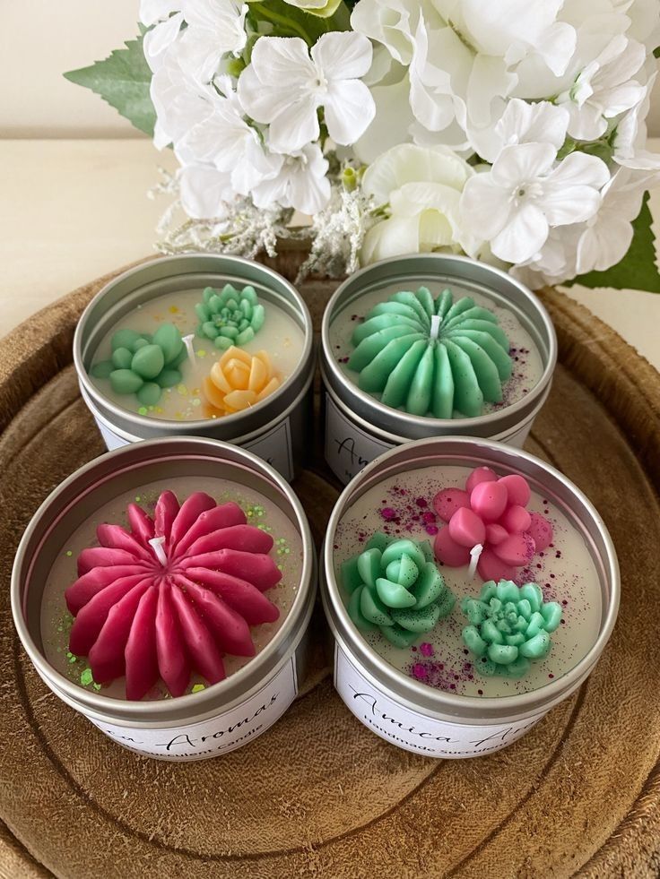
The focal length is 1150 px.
If I'm looking through this camera, how far away is the silver candle tin at (x=418, y=700) in inches?
11 in
From this vantage point, how far off is the tin container base at (x=211, y=703) in inches?
11 in
Find the depth of the pink succulent wax flower at (x=170, y=593). (in inches)
11 in
Taking depth into account, what's the distance between the tin container base at (x=211, y=703) and the silver candle tin at (x=418, y=700) in inches?
2 in
In this picture, how far from the camera is the metal tin lid rim at (x=228, y=681) in inches?
11 in
I'd like the distance from the camera to the white soy wax candle at (x=438, y=652). (in inches)
12 in
Please report the distance between the lens and the point at (x=52, y=420). (in inches)
15 in
